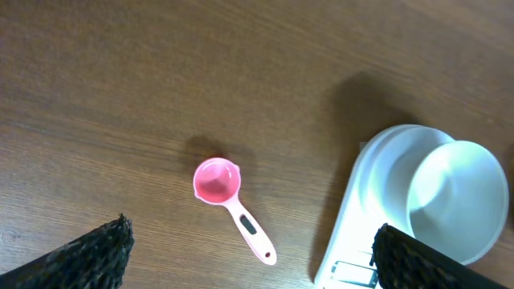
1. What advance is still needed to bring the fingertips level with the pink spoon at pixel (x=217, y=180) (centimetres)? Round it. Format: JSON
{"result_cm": 16}
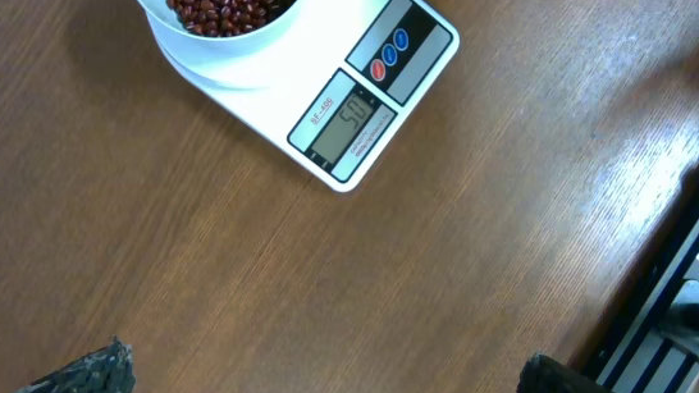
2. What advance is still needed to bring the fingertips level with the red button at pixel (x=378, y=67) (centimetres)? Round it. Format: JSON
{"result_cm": 26}
